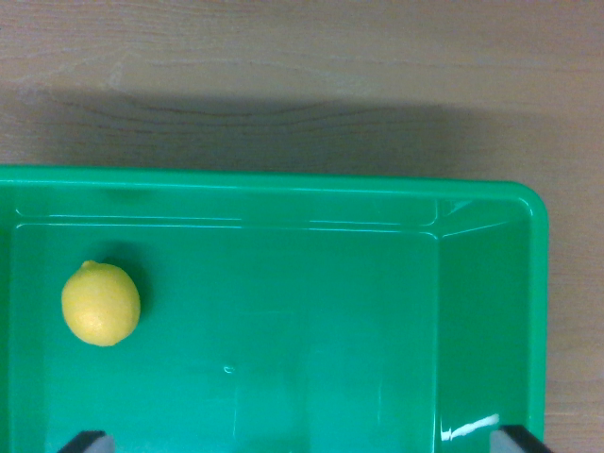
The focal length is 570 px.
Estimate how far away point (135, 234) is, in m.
0.464
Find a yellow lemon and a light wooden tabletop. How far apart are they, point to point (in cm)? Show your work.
Yellow lemon: at (100, 303), depth ≈ 41.2 cm
Light wooden tabletop: at (302, 75), depth ≈ 47.4 cm
Difference in the image plane ≈ 22.9 cm
Depth difference = 47.4 - 41.2 = 6.2 cm
Total distance = √(difference in the image plane² + depth difference²) = √(22.9² + 6.2²) = 23.7 cm
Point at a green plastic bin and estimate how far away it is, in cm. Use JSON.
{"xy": [485, 282], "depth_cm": 40.6}
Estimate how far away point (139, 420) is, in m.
0.462
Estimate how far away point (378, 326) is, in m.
0.476
